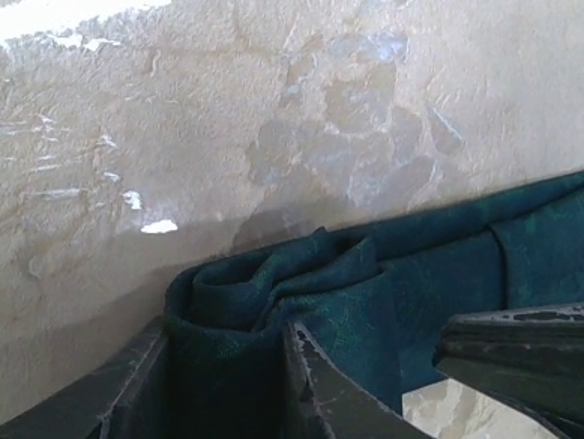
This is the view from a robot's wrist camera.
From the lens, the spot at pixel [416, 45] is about 193 millimetres away.
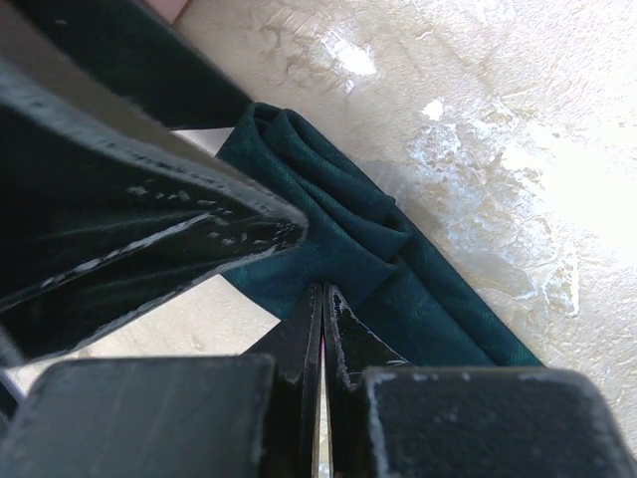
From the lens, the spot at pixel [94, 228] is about 85 millimetres away.
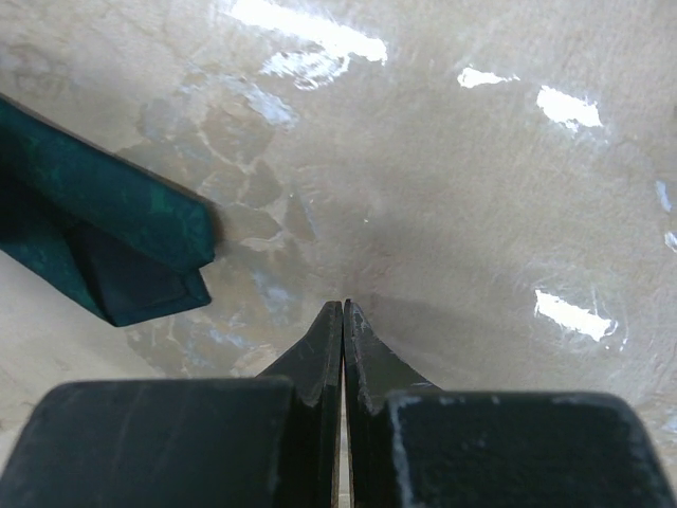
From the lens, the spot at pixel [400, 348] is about 163 millimetres away.
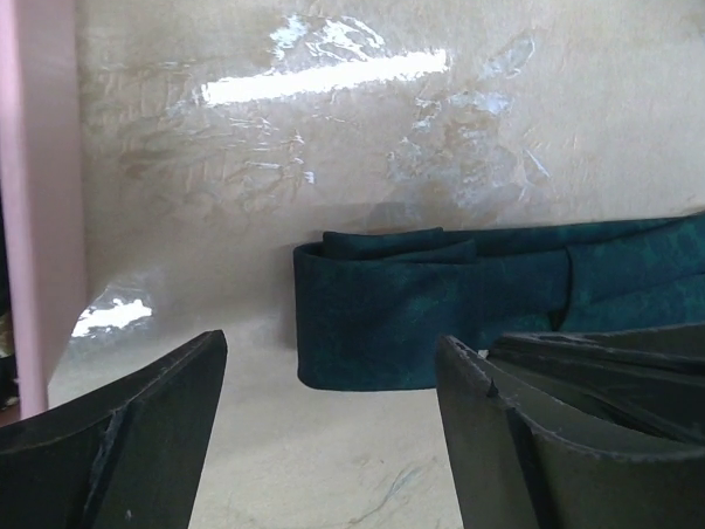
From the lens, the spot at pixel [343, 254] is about 186 millimetres away.
